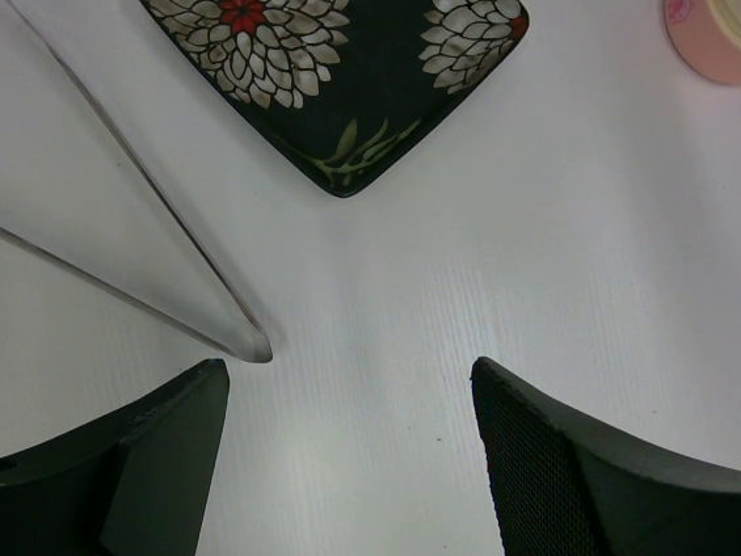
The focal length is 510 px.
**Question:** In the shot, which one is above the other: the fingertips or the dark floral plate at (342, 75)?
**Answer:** The dark floral plate at (342, 75).

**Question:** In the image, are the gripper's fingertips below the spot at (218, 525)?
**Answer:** No.

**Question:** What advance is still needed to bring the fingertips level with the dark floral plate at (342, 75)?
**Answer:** Approximately 9.9 inches.

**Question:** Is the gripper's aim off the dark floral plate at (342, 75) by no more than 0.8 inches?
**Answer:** no

